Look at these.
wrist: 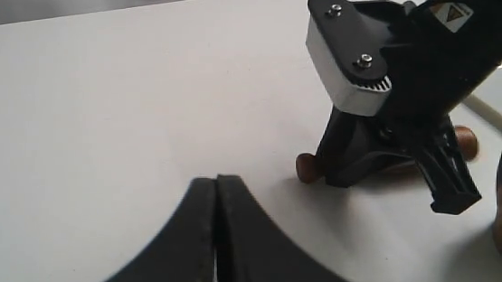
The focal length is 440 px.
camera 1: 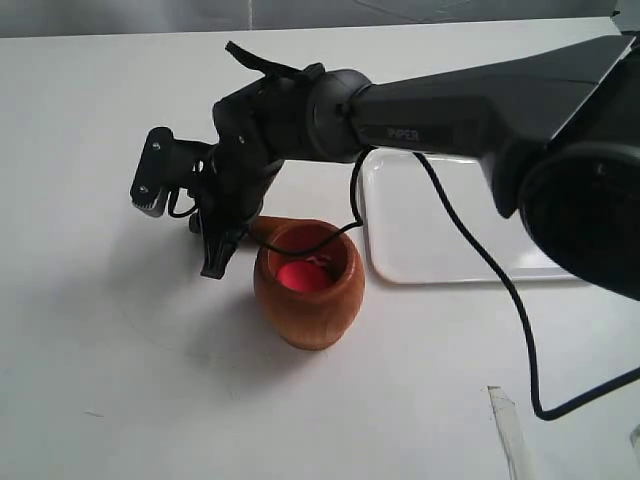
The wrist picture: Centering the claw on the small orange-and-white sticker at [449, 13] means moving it 0.126 metres right and 0.035 metres up.
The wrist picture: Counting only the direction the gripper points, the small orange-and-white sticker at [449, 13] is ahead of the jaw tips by 0.141 metres.
